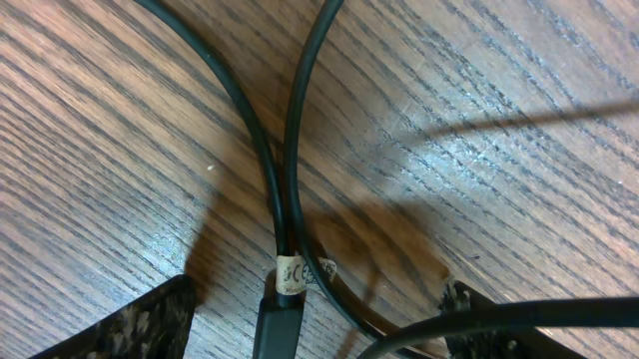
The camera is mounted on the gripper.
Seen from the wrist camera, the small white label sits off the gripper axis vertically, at 1.0 centimetres up.
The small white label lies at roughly 8.7 centimetres from the camera.
